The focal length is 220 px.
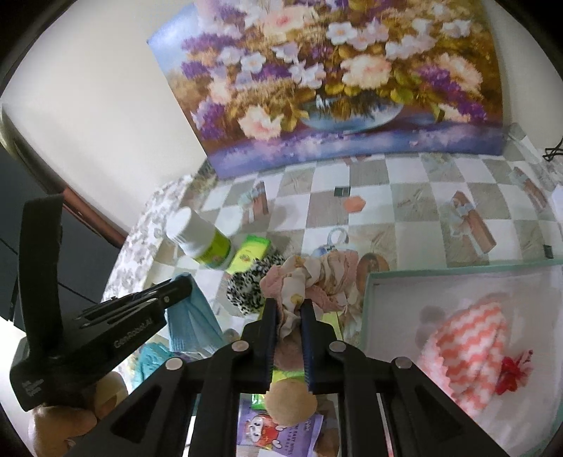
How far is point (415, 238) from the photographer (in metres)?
0.226

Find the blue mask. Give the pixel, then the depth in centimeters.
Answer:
(192, 316), 17.7 centimeters

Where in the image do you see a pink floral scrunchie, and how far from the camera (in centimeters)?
(310, 278), 12.9 centimeters

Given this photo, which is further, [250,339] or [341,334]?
[341,334]

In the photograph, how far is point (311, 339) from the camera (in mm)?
84

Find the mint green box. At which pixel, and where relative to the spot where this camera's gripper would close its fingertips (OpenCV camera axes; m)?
(372, 278), offset (0.088, -0.005, 0.077)

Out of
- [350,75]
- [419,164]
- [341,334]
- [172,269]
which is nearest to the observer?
[341,334]

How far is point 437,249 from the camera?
0.206 metres

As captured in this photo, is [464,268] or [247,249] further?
[247,249]

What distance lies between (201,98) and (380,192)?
362mm

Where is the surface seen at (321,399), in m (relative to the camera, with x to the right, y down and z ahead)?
(0.038, 0.159, 0.184)

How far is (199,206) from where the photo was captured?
1.461 ft

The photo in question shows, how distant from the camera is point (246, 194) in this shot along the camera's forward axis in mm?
401

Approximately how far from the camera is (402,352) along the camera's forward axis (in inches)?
6.80

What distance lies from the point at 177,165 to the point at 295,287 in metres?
0.638

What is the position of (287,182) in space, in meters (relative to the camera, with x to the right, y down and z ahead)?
(0.004, -0.114, 0.367)

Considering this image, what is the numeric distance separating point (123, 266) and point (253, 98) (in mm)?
553

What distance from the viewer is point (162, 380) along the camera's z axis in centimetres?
5.4

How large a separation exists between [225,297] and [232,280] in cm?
6.0

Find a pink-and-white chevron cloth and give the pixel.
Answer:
(468, 345)

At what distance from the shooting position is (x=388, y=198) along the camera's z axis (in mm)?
268
